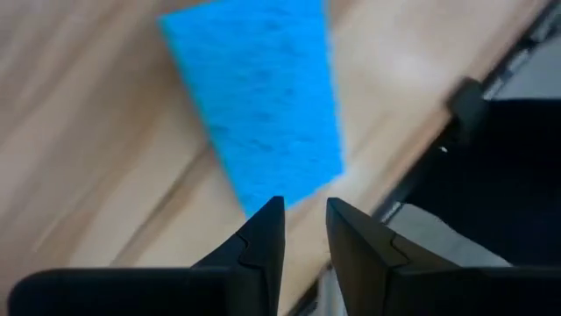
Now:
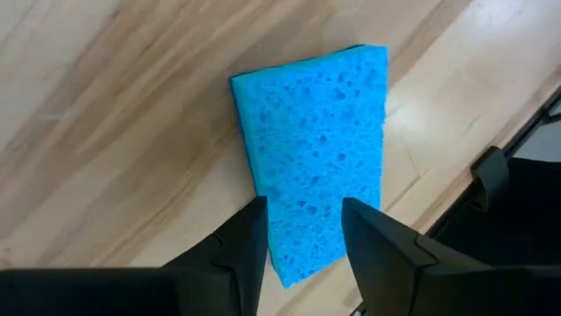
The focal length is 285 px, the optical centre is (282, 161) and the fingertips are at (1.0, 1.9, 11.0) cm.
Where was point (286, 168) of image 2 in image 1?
[231, 107]
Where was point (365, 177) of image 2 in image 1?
[322, 113]
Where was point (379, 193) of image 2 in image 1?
[342, 130]
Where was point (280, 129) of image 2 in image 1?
[217, 69]
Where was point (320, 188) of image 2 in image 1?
[274, 126]
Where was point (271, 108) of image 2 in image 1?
[206, 50]
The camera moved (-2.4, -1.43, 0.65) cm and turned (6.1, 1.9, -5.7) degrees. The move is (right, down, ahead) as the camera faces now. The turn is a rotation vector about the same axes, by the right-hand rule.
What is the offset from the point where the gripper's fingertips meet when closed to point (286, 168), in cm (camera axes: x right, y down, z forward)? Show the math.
In image 1: (231, 107)
Lens distortion: small
Without the rotation = (231, 107) rotated by (-6.1, -1.9, 5.7) degrees = (226, 132)
Disparity in x = 226 - 286 = -60 px
Pixels from centre = 226 - 282 = -56 px
Depth = (focal length × move right - pixels from centre × move ahead) / disparity = (285 × (-2.4) - (-56) × 0.65) / (-60) = (-684 - (-36.4)) / (-60) = -647.6 / (-60) = 10.8 cm
Right of the camera = (x - centre x) × depth / focal length = (286 - 282) × 10.8 / 285 = 0.2 cm
Down from the camera = (y - centre y) × depth / focal length = (168 - 161) × 10.8 / 285 = 0.3 cm
Offset = (right, down, depth) - fingertips = (0.2, 0.3, 10.8) - (1.0, 1.9, 11.0) = (-0.8, -1.6, -0.2) cm
Between the fingers? maybe
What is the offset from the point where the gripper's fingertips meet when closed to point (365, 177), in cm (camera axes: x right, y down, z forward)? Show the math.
In image 1: (322, 113)
Lens distortion: small
Without the rotation = (322, 113) rotated by (-6.1, -1.9, 5.7) degrees = (315, 148)
Disparity in x = 315 - 365 = -50 px
Pixels from centre = 315 - 282 = 33 px
Depth = (focal length × move right - pixels from centre × move ahead) / disparity = (285 × (-2.4) - 33 × 0.65) / (-50) = (-684 - 21.45) / (-50) = -705.45 / (-50) = 14.1 cm
Right of the camera = (x - centre x) × depth / focal length = (365 - 282) × 14.1 / 285 = 4.1 cm
Down from the camera = (y - centre y) × depth / focal length = (177 - 161) × 14.1 / 285 = 0.8 cm
Offset = (right, down, depth) - fingertips = (4.1, 0.8, 14.1) - (1.0, 1.9, 11.0) = (3.1, -1.1, 3.1) cm
Between the fingers? no
